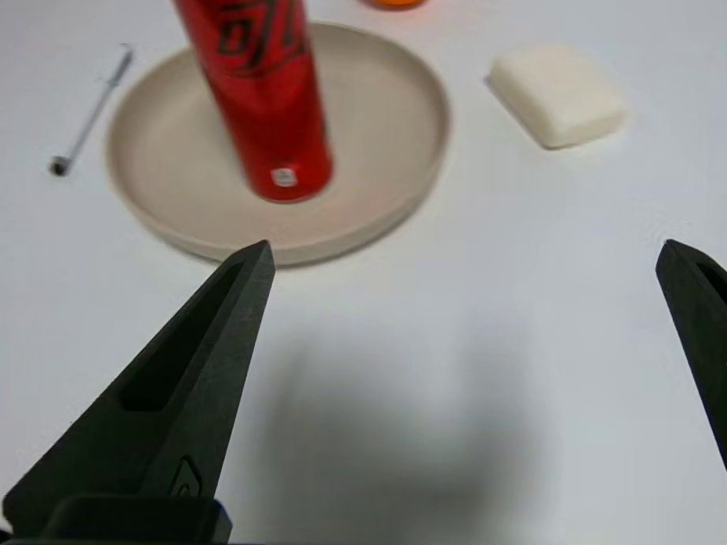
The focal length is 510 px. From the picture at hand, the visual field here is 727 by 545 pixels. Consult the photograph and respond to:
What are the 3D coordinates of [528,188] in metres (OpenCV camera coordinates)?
(0.108, -0.055, 0.323)

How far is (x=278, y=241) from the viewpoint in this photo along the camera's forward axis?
1.003 ft

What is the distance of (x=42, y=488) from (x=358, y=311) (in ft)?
0.692

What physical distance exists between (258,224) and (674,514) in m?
0.262

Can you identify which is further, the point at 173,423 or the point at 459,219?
the point at 459,219

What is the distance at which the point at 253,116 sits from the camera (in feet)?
0.872

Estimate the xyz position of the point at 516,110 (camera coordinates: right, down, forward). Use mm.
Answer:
(110, -116, 358)

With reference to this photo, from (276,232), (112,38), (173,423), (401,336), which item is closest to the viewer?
(173,423)

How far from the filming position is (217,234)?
30.9 centimetres

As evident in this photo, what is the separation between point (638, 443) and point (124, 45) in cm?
46.2

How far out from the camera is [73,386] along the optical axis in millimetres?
264

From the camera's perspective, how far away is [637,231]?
0.298 metres

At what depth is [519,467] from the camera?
0.225 metres

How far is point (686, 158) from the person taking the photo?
0.333m

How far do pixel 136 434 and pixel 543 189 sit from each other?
0.297 metres

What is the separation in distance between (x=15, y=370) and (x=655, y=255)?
13.81 inches

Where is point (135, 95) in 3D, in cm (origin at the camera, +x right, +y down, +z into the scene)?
(-14.9, -11.7, 35.6)

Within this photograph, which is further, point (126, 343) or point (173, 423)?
point (126, 343)

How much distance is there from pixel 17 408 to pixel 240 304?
21.2 centimetres

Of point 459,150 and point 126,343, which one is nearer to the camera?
point 126,343

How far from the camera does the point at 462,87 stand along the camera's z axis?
1.272 feet

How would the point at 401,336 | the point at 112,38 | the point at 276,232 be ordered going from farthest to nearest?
the point at 112,38, the point at 276,232, the point at 401,336

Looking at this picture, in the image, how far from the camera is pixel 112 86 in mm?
403
